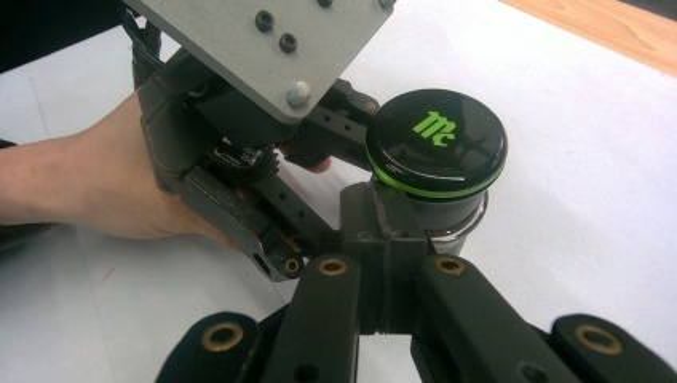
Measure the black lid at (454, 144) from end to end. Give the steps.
True size: about 3.9 cm
Endpoints: (368, 144), (506, 144)
Apparent size = 506 - 368 = 138 px
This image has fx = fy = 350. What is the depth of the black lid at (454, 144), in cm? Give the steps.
Distance from the camera = focal length * true size / apparent size = 350 * 3.9 / 138 = 9.9 cm
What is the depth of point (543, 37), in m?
0.278
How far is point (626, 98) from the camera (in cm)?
23.4
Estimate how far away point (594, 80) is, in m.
0.246
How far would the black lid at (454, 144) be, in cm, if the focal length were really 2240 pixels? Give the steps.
Distance from the camera = focal length * true size / apparent size = 2240 * 3.9 / 138 = 63.3 cm
